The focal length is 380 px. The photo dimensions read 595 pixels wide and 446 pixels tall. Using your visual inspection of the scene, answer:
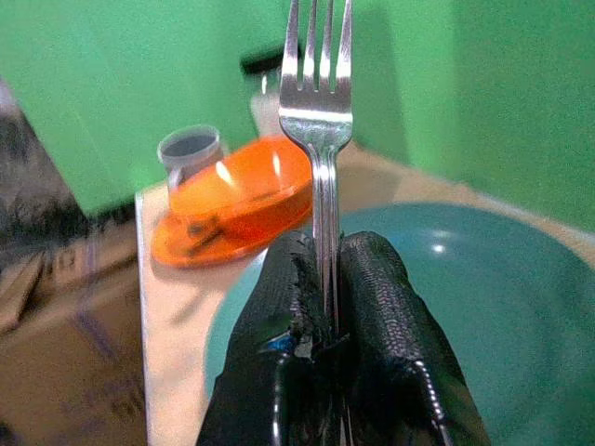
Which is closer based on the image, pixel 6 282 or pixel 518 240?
pixel 518 240

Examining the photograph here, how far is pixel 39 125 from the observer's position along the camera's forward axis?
1.859 ft

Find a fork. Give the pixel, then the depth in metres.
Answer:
(318,103), 0.121 metres

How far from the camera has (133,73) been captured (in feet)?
1.84

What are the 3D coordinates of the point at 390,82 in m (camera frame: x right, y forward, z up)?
(0.093, 0.378, 0.138)

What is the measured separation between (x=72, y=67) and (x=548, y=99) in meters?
0.59

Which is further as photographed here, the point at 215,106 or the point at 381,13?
the point at 215,106

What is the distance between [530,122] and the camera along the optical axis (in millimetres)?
254

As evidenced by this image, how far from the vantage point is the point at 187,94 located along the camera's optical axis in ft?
1.92

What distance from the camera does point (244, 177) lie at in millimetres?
443

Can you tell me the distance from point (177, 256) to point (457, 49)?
1.040ft

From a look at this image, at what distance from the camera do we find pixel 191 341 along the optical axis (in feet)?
0.95

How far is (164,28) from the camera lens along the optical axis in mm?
549

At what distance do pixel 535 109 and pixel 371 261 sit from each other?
9.29 inches

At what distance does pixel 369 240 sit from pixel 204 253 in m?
0.32

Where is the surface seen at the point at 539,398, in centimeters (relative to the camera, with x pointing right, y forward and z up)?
(10.4, 16.2, -7.7)

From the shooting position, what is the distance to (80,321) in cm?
74.4

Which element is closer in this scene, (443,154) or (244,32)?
(443,154)
